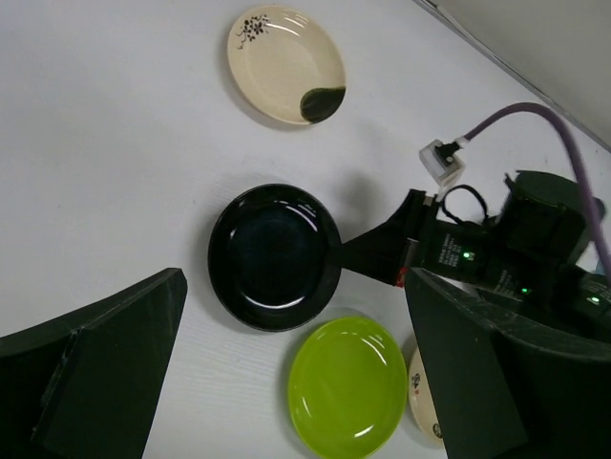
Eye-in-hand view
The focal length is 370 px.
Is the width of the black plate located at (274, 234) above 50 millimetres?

Yes.

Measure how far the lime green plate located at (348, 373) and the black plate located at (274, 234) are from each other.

175 millimetres.

